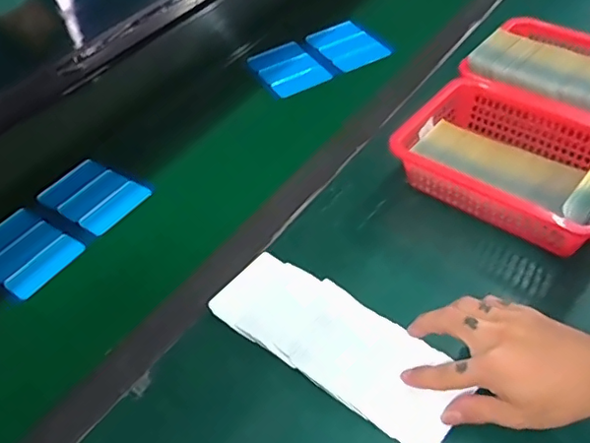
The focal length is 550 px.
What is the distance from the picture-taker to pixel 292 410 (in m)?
0.45

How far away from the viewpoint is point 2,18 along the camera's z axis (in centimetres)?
189.1

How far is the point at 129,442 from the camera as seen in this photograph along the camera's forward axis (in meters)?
0.45

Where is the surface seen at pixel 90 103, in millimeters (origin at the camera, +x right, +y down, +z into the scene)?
(-563, -323, 1553)

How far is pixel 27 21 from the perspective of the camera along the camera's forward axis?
193.9 cm

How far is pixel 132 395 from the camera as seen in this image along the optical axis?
1.558 ft

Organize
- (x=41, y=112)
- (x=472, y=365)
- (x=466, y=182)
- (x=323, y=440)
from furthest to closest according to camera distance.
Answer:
(x=41, y=112), (x=466, y=182), (x=323, y=440), (x=472, y=365)

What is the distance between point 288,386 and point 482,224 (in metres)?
0.26

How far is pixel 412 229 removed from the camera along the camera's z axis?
22.67 inches

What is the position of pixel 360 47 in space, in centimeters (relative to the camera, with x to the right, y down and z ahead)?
(9.6, -25.5, 81.9)

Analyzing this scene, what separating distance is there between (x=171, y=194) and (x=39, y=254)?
0.30m

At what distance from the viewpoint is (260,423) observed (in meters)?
0.45

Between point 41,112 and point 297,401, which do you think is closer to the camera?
point 297,401

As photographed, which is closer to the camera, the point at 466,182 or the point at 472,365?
the point at 472,365

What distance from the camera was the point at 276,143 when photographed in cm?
86.2

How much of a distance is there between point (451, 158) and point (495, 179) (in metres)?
0.05

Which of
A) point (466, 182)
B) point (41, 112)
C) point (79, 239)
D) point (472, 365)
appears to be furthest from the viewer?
point (41, 112)

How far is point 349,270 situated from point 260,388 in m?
0.14

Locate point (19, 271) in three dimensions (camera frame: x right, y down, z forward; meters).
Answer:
(-0.292, 0.053, 0.594)

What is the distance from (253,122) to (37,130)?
94.0cm

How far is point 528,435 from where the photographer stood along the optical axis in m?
0.40

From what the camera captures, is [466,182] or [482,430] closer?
[482,430]

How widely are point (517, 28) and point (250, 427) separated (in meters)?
0.60
